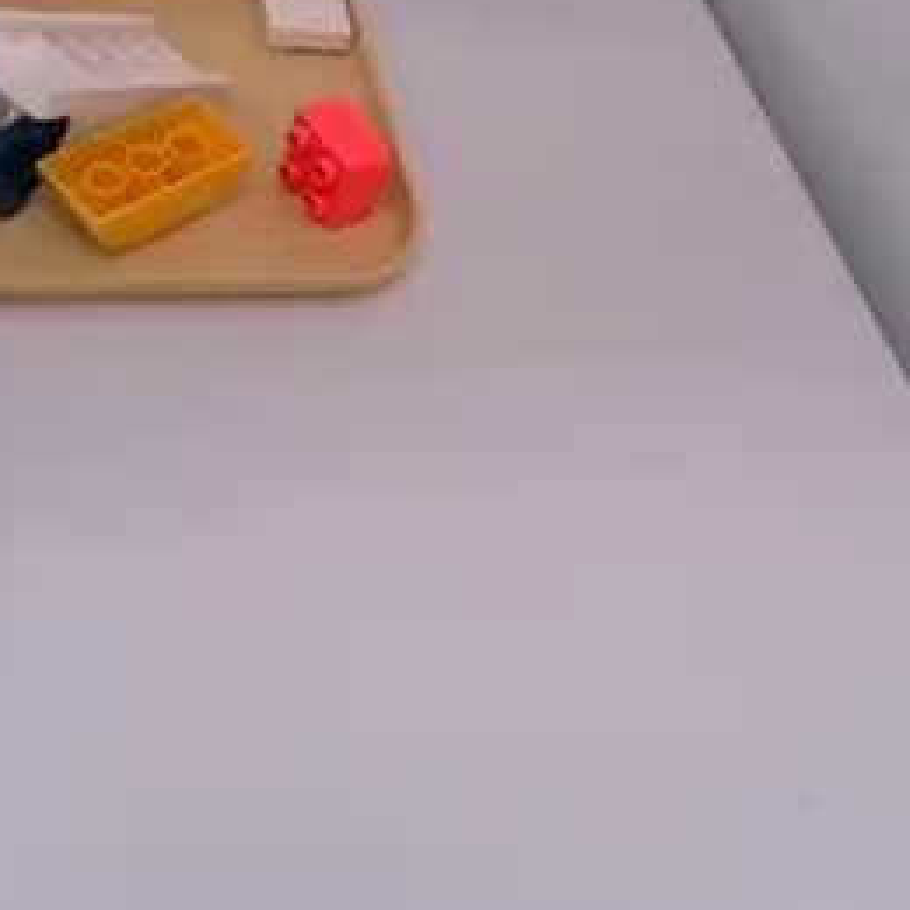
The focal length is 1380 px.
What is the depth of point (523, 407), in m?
0.45
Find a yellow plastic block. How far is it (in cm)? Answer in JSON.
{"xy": [169, 162], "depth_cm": 45.1}
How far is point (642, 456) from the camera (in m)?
0.45
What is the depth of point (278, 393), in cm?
43.0
